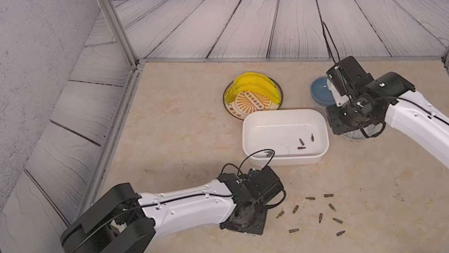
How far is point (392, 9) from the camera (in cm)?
111.3
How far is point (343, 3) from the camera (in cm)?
109.6
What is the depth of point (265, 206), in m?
0.785
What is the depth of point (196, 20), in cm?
114.1
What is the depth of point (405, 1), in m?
1.089
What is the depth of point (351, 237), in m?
0.835
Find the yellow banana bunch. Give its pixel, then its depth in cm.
(249, 81), 109.3 cm
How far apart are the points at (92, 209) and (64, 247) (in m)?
0.057
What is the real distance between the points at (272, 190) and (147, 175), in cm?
43.5
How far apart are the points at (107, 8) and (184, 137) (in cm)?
48.2
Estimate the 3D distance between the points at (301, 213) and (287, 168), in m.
0.131
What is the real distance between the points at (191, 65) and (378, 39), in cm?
69.4
